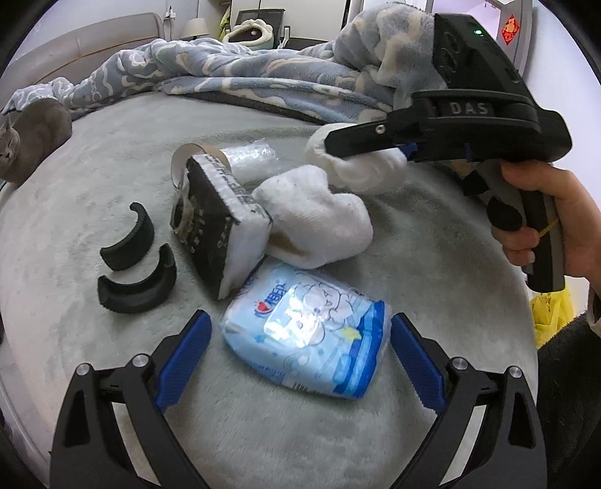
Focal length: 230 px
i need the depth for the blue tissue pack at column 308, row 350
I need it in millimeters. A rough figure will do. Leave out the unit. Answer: 87
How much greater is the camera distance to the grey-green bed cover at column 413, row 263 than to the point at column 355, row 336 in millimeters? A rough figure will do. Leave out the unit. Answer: 53
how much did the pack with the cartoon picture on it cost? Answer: i can't tell what it cost from the photo.
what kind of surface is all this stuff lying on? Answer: it's lying on a bed with a soft grey cover.
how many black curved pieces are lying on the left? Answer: two of them
